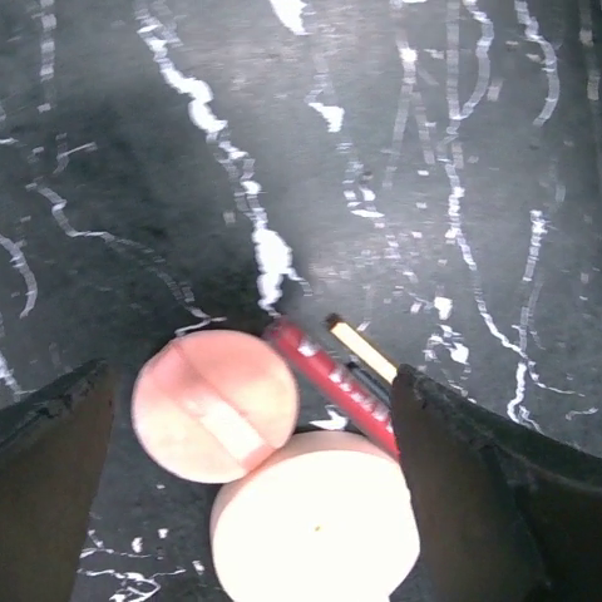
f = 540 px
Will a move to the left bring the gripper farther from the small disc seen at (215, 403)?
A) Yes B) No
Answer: B) No
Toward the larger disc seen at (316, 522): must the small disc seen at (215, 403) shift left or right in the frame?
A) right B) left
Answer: A) right
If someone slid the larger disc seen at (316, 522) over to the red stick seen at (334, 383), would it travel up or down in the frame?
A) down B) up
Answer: B) up
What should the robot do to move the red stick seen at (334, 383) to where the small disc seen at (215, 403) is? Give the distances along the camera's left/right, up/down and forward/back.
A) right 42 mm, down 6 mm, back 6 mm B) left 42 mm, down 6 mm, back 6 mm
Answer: B) left 42 mm, down 6 mm, back 6 mm
